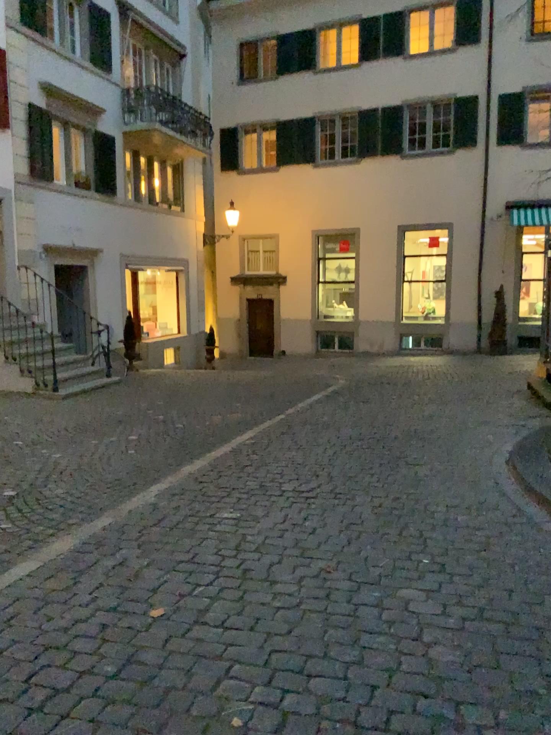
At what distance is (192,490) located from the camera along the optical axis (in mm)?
4746

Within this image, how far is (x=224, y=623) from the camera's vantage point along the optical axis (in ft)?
8.85

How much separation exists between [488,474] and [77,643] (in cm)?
352

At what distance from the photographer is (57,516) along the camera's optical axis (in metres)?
4.14

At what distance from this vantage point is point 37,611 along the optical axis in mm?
2816

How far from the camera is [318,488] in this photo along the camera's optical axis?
15.6 feet

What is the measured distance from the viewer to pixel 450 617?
2.72 metres

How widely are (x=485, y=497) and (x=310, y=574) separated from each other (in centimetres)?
183

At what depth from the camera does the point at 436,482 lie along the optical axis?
4.78 metres

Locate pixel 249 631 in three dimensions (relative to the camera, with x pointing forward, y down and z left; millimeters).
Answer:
(2625, 1176, 107)

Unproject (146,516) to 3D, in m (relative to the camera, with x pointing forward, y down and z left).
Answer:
(4.15, 1.08, 0.87)

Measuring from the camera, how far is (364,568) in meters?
3.26

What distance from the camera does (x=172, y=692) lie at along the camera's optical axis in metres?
2.23

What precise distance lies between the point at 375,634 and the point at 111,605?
1.23 m

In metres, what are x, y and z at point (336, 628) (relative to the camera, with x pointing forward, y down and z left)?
(2.64, 1.17, -0.27)
